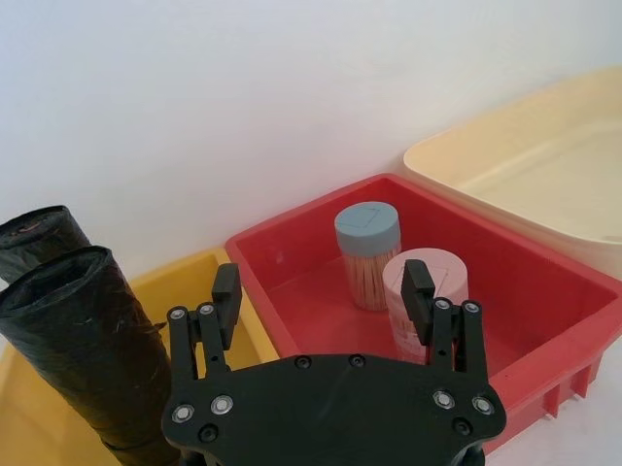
How far does the garbage bag at pixel (82, 359) lie from the point of view of this shot in cm?
16.4
Estimate how far from the lens pixel (278, 35) is. [cm]
32.0
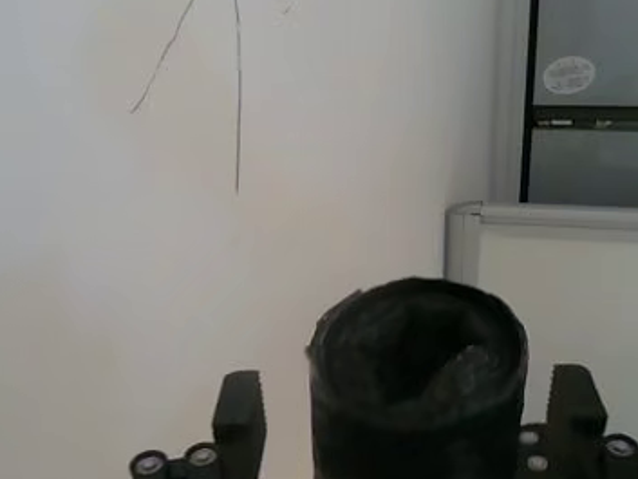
How far does pixel (613, 253) lie from the point of view of this shot in cm?
75.3
Estimate how far from the lens pixel (230, 309) is. [cm]
37.4
